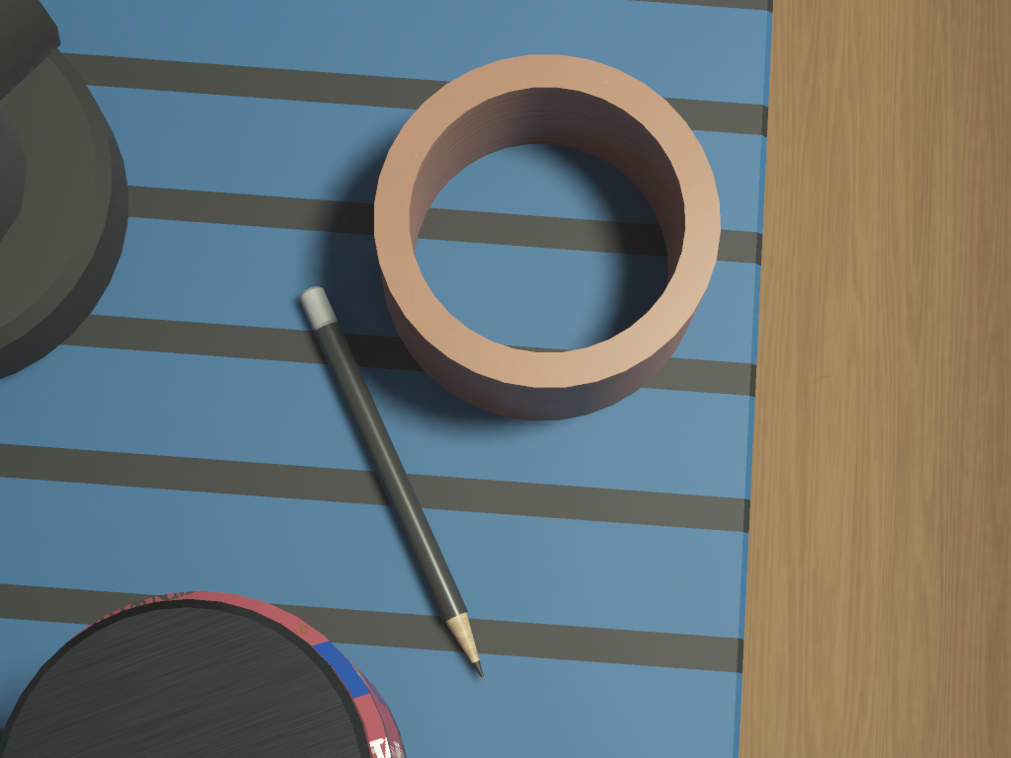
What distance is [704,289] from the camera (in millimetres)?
517

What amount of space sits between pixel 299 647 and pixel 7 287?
174 mm

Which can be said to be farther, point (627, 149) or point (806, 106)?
point (806, 106)

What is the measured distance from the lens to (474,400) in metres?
0.549

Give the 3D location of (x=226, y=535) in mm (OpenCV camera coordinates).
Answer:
(-81, 45, 549)

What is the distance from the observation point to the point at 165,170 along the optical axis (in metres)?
0.572

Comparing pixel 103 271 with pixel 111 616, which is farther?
pixel 103 271

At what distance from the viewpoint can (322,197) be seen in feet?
1.873

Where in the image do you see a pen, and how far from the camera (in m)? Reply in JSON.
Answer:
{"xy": [389, 470], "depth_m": 0.546}

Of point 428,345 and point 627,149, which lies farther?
point 627,149

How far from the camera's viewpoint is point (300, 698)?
404 millimetres

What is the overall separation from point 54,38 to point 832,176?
33.07 inches

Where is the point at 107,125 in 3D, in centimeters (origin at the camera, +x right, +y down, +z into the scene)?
(-11.6, -7.4, 55.2)

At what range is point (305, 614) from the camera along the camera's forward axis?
1.788 feet

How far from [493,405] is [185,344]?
0.308 feet

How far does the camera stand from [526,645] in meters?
0.544

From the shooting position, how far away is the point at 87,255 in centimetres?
53.3

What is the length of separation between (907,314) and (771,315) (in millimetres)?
87
